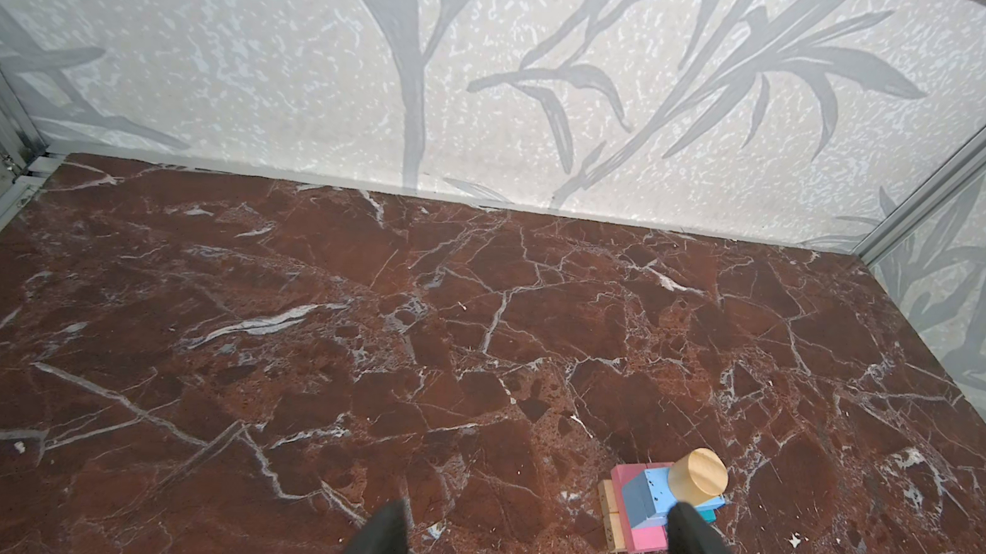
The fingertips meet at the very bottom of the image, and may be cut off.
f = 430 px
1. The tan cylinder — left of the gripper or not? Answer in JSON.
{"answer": false}
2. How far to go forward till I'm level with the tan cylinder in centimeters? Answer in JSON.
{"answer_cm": 14.2}
